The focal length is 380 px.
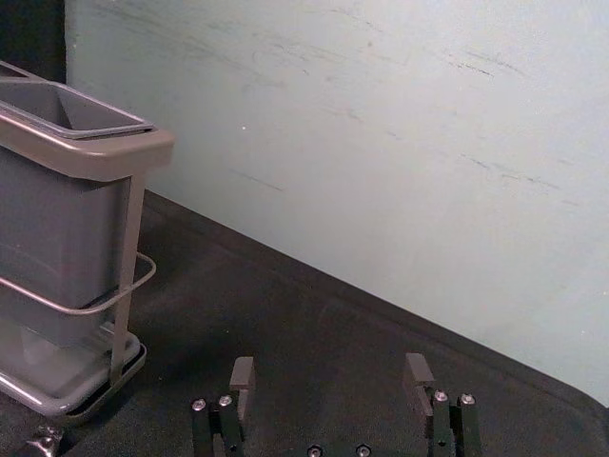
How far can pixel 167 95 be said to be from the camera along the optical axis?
0.743m

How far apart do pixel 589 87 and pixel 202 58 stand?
0.631 m

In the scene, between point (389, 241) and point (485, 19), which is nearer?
point (485, 19)

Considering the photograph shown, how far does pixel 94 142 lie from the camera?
0.474 feet

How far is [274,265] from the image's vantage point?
0.411 metres

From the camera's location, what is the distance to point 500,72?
22.05 inches

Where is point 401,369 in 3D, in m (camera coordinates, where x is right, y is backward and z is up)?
(0.085, -0.328, -0.123)

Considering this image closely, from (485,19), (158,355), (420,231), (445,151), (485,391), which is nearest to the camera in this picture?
(158,355)

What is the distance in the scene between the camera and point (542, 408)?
34.3 centimetres

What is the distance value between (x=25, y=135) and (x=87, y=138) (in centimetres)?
2.0

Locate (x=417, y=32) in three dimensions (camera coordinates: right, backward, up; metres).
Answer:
(0.175, -0.575, 0.304)

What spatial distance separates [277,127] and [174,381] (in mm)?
534

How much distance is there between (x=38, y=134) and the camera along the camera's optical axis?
0.136 meters

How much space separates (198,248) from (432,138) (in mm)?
433

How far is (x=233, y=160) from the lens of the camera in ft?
2.454

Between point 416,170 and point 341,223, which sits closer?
point 416,170

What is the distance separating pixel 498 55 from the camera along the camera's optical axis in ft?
1.818

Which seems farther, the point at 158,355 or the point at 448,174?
the point at 448,174

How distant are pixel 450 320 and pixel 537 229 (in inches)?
9.07

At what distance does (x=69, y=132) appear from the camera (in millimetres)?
140

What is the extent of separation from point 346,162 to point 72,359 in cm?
54.5

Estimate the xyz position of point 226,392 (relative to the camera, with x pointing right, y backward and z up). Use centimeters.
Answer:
(-5.2, -25.5, -11.2)

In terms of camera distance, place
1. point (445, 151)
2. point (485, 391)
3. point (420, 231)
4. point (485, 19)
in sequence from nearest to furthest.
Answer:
point (485, 391) → point (485, 19) → point (445, 151) → point (420, 231)
